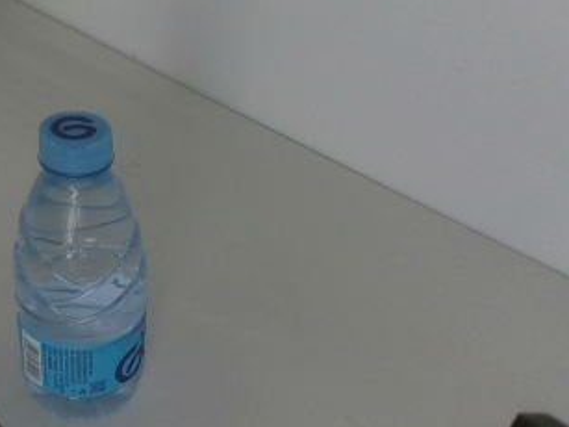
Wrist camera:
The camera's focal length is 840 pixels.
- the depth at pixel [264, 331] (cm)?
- About 49.9 cm
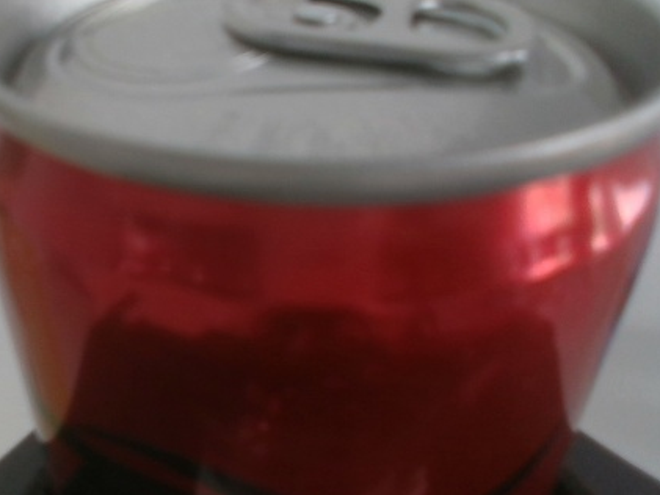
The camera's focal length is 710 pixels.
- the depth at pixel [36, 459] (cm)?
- About 8.7 cm
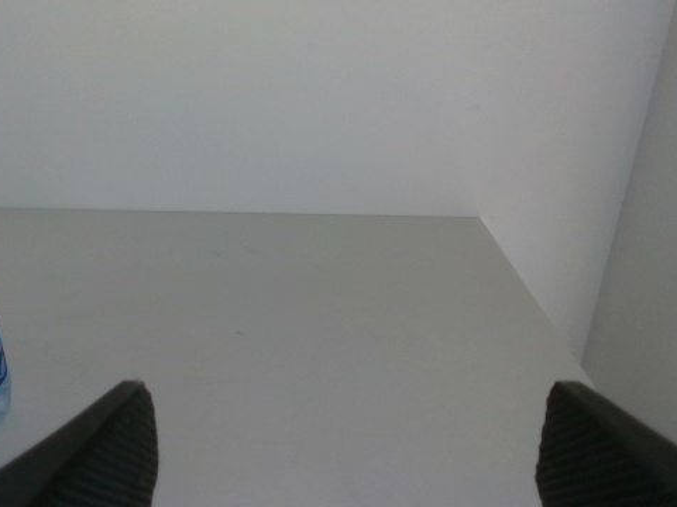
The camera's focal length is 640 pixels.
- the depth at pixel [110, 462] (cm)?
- About 9.5 cm
